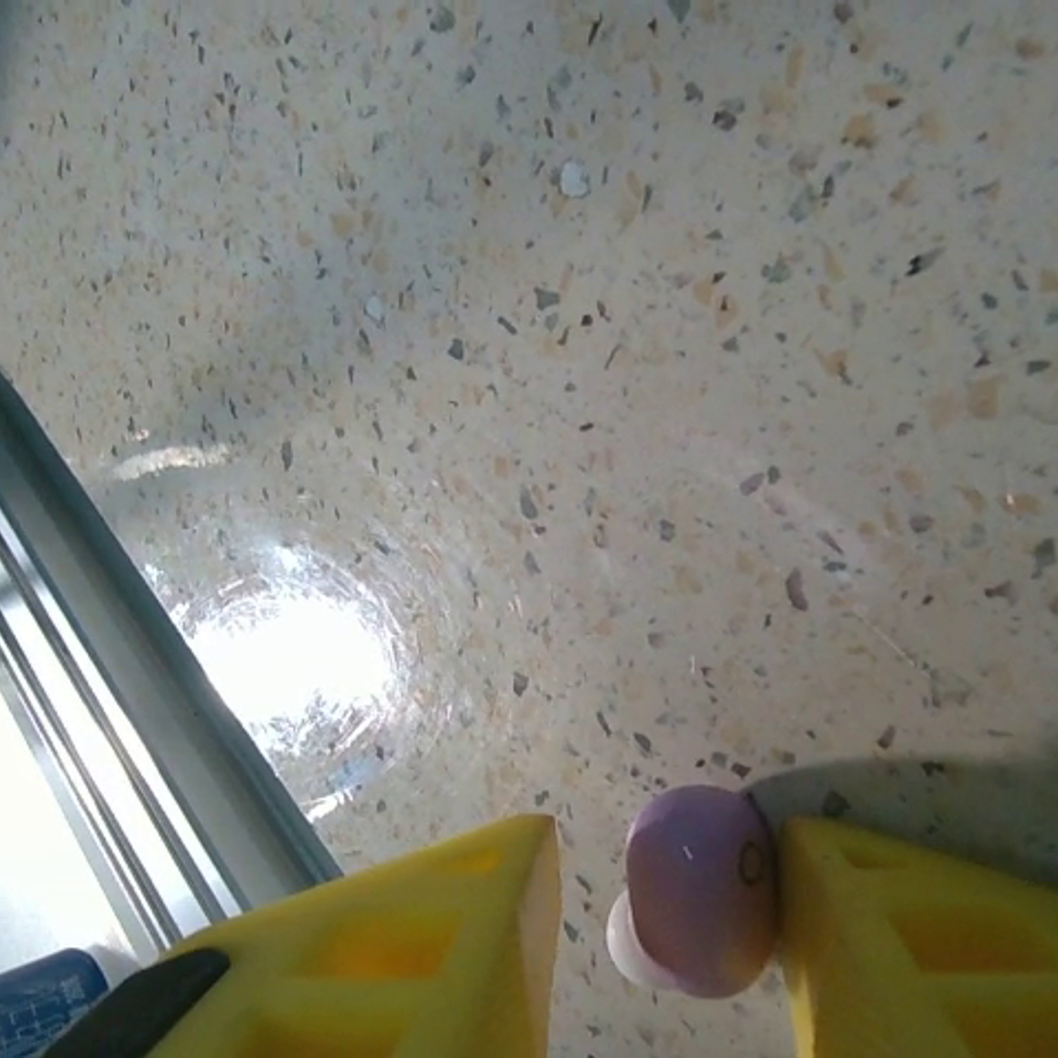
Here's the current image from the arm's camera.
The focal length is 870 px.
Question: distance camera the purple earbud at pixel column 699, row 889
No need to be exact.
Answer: Approx. 9cm

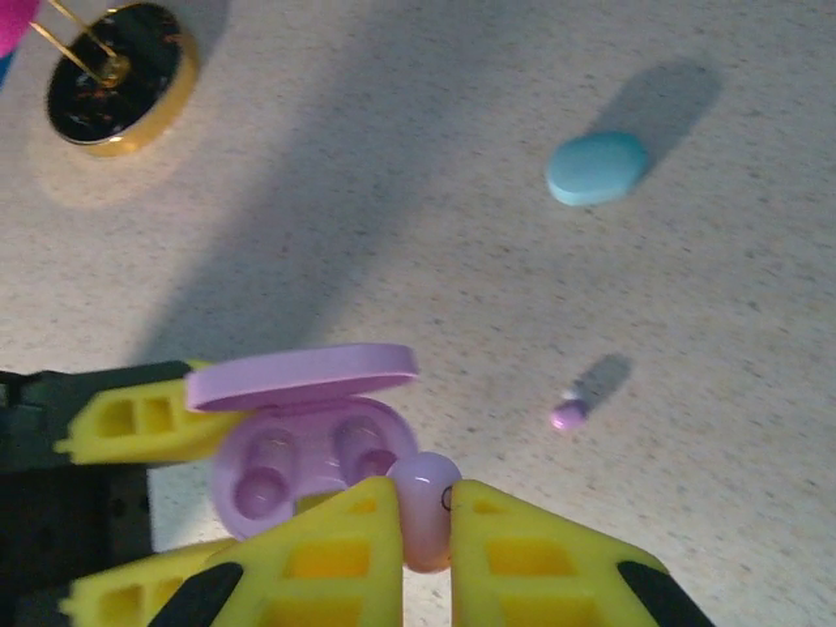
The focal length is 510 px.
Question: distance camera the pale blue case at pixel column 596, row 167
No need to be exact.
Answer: Approx. 32cm

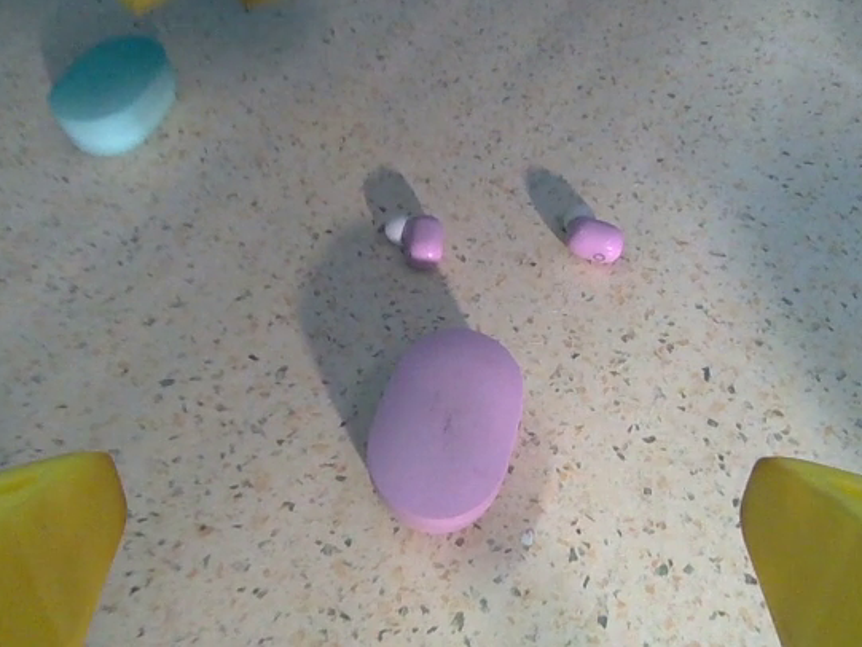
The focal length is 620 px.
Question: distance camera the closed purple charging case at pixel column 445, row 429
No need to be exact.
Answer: Approx. 17cm

